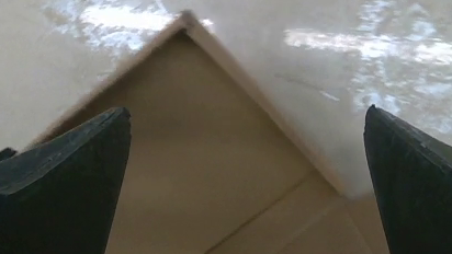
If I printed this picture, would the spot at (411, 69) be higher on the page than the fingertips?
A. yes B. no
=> A. yes
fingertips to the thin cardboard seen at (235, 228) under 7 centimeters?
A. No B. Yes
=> A. No
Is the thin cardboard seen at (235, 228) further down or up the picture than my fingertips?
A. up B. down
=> B. down
